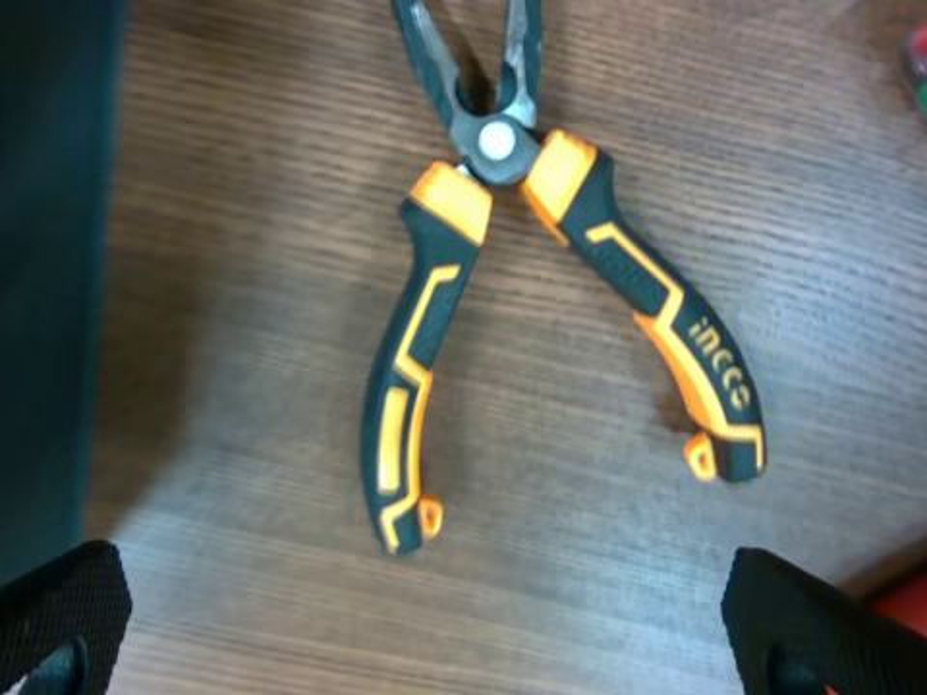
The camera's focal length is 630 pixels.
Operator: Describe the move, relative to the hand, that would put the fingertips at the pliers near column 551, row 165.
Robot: 0.028 m to the right, 0.050 m up, 0.073 m forward.
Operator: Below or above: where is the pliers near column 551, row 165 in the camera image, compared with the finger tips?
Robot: Above.
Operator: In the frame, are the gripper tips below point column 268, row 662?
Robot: No.
